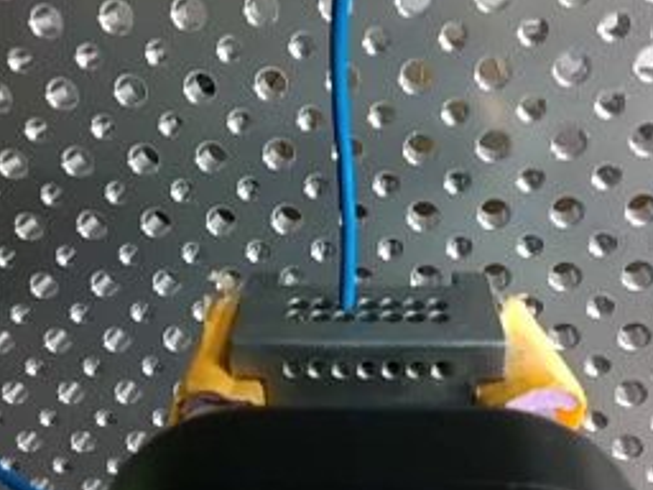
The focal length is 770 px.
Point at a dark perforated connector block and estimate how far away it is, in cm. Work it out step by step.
Location: (401, 350)
Endpoints: (233, 339), (503, 339)
Span in the image = 503 - 233 = 270 px
Physical span ~ 4.0 cm
Distance from the camera = focal length * physical span / span in the image = 770 * 4.0 / 270 = 11.4 cm
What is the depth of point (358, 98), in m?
0.209
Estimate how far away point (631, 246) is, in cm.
21.7
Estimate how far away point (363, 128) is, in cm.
21.2
